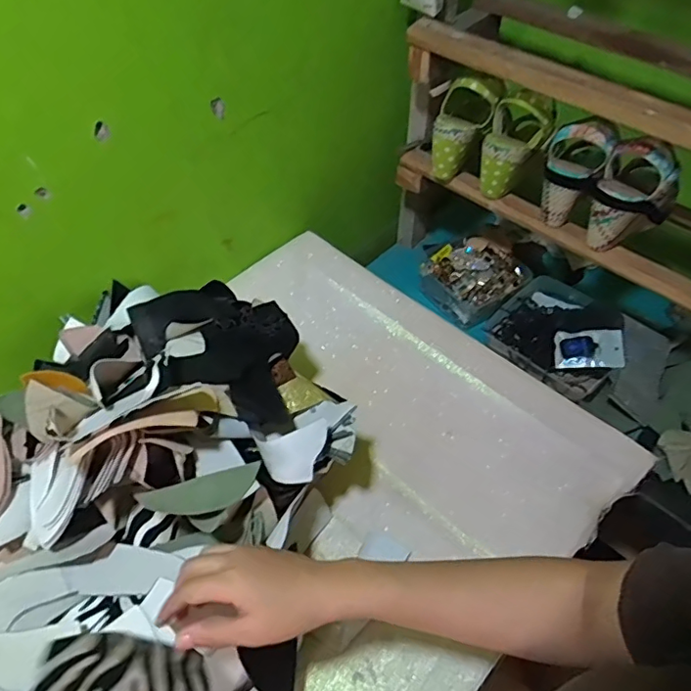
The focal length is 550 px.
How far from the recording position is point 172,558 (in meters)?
0.505

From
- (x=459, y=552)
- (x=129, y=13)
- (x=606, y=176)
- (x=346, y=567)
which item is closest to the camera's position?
(x=346, y=567)

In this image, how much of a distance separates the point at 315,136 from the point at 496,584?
0.714 meters

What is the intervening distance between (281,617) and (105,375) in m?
0.289

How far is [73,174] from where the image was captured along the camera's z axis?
581mm

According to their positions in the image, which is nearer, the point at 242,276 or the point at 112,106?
the point at 112,106

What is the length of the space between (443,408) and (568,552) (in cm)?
21.7

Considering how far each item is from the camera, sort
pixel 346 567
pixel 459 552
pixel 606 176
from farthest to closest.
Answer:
pixel 606 176
pixel 459 552
pixel 346 567

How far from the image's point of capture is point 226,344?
0.578 meters

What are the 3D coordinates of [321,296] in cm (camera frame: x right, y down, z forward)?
(-3.6, -7.4, 82.4)

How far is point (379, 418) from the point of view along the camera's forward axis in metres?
0.706

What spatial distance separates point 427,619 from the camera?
40.1 cm

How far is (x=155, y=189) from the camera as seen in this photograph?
0.663m

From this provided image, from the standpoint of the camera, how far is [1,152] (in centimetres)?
51.4

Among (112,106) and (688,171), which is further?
(688,171)

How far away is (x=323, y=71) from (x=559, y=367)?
57.6 cm

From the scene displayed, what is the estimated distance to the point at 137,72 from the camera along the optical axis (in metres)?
0.576

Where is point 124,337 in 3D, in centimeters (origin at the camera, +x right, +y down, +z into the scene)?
(-24.5, -0.9, 60.8)

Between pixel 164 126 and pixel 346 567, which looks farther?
pixel 164 126

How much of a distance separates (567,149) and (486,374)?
1.175 ft

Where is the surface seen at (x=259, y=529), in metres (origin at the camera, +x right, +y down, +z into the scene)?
(-0.081, 0.173, 0.517)

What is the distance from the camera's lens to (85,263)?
2.139 ft

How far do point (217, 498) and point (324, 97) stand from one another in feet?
2.112
